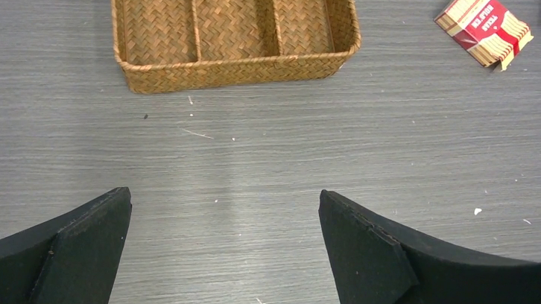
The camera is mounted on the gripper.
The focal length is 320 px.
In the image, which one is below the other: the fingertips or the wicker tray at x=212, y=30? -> the fingertips
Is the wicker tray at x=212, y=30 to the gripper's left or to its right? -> left
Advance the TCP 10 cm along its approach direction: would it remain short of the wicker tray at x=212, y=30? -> yes
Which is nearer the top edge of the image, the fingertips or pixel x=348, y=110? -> pixel x=348, y=110
